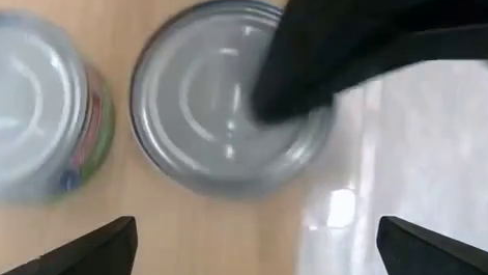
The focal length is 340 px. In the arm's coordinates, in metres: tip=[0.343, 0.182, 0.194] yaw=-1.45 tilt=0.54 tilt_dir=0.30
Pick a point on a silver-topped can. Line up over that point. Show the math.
Silver-topped can: pixel (5, 122)
Spot straight below the gripper: (262, 232)
Gap right in the picture ≈ -0.099 m
Gap up in the picture ≈ 0.041 m
Picture right, in the arm's axes = (cos(yaw), sin(yaw)) = (cos(-1.45), sin(-1.45)) = (0.121, -0.993)
Picture up, in the arm's axes = (-sin(yaw), cos(yaw)) = (0.993, 0.121)
Move = gap right × picture right + gap up × picture up = -0.099 × (0.121, -0.993) + 0.041 × (0.993, 0.121) = (0.029, 0.103) m
Target = tip + move = (0.343, 0.182) + (0.029, 0.103) = (0.372, 0.285) m
Distance to move = √(0.029² + 0.103²) = 0.107 m
Lined up before moving (within 0.02 m)? 0.107 ≥ 0.02, so no
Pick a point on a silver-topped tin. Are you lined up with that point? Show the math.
Silver-topped tin: pixel (229, 157)
Spot straight below the gripper: (262, 232)
Gap right in the picture ≈ -0.011 m
Gap up in the picture ≈ 0.027 m
Picture right, in the arm's axes = (cos(yaw), sin(yaw)) = (cos(-1.45), sin(-1.45)) = (0.121, -0.993)
Picture up, in the arm's axes = (-sin(yaw), cos(yaw)) = (0.993, 0.121)
Move = gap right × picture right + gap up × picture up = -0.011 × (0.121, -0.993) + 0.027 × (0.993, 0.121) = (0.025, 0.014) m
Target = tip + move = (0.343, 0.182) + (0.025, 0.014) = (0.368, 0.196) m
Distance to move = √(0.025² + 0.014²) = 0.029 m
Lined up (within 0.02 m)? 0.029 ≥ 0.02, so no
